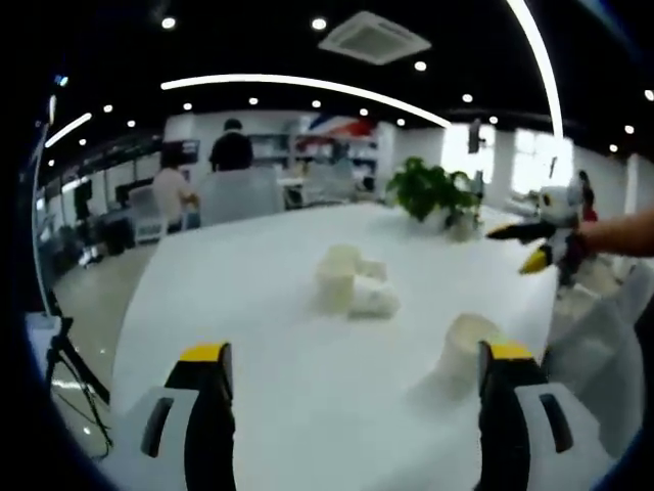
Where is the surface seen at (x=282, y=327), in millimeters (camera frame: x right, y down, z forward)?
(-115, 130, 345)

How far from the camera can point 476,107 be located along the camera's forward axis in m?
3.480

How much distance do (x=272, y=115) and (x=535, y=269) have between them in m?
5.552

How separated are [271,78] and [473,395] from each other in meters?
4.032

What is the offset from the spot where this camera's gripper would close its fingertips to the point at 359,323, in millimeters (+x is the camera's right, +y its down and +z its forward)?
(19, 74, 241)

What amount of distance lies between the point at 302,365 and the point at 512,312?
1.440 ft

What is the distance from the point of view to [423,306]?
41.2cm

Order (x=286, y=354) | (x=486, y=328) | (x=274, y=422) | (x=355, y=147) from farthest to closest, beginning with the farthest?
1. (x=355, y=147)
2. (x=286, y=354)
3. (x=486, y=328)
4. (x=274, y=422)

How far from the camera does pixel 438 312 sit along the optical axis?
0.391m

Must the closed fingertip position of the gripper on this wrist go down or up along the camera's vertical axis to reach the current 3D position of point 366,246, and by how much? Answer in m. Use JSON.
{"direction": "up", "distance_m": 0.070}

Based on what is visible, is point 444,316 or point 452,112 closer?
point 444,316

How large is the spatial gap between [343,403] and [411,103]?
5.785m

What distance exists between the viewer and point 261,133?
166.09 inches

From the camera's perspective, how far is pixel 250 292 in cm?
43.9

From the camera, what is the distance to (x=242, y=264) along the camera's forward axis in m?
0.557

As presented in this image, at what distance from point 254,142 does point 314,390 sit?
525.6 centimetres

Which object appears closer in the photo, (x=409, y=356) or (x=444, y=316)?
(x=409, y=356)

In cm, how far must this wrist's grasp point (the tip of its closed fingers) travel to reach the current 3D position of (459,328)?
17.2

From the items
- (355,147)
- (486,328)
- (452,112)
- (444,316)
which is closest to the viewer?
(486,328)

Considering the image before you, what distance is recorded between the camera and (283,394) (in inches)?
8.92

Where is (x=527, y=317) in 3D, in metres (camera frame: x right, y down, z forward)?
(0.394, 0.145, 0.345)

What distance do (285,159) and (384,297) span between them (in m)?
5.191

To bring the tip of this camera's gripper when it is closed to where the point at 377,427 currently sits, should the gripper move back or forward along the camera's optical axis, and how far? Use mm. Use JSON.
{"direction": "forward", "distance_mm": 65}

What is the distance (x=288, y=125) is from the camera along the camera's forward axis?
449.4cm

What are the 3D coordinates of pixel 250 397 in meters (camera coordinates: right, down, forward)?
(-0.127, 0.187, 0.213)

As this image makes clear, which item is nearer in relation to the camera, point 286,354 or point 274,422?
point 274,422

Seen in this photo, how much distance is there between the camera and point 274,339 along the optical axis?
1.049 feet
